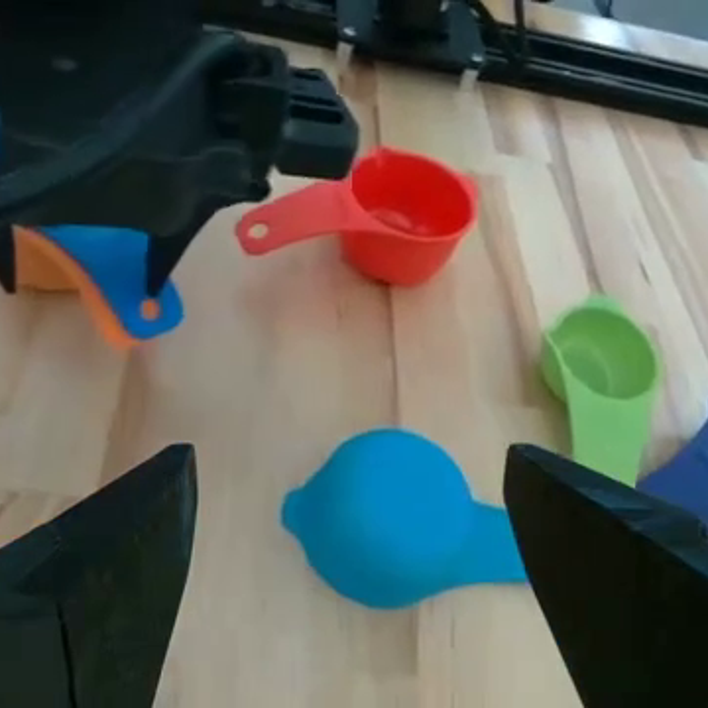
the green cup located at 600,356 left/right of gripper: right
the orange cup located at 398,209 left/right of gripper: right
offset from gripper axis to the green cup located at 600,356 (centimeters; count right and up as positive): (15.7, -6.8)
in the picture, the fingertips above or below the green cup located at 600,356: below
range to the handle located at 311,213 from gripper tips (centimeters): 25.1
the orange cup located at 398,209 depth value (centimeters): 40.2
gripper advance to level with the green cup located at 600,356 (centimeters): 23.9
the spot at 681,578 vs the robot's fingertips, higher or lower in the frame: lower
